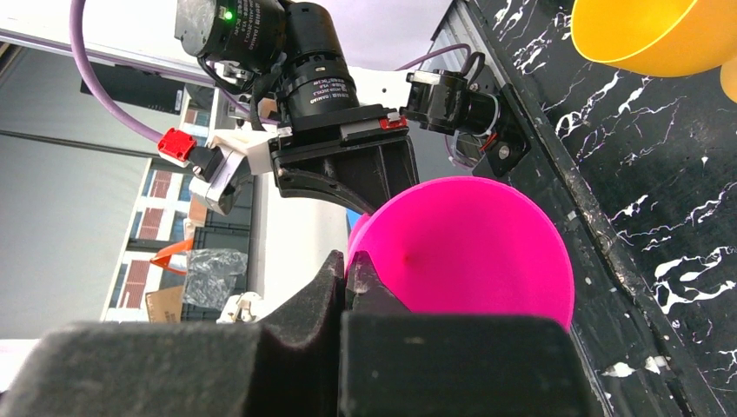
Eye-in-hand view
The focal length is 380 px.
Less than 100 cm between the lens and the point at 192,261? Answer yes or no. No
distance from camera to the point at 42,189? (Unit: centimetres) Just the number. 272
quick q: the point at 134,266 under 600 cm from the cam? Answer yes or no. Yes
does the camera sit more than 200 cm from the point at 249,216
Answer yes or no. Yes
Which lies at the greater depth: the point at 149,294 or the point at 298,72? point at 149,294
